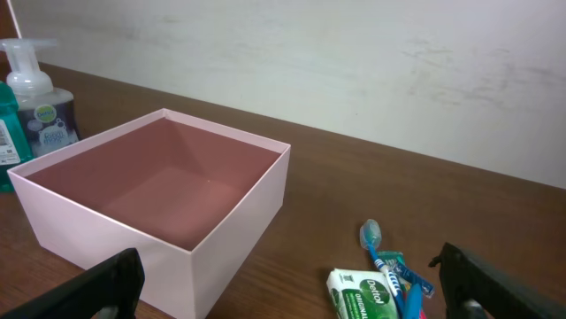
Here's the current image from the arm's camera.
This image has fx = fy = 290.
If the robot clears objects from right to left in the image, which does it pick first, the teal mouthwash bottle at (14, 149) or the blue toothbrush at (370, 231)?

the blue toothbrush

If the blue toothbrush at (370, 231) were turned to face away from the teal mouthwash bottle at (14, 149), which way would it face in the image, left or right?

right

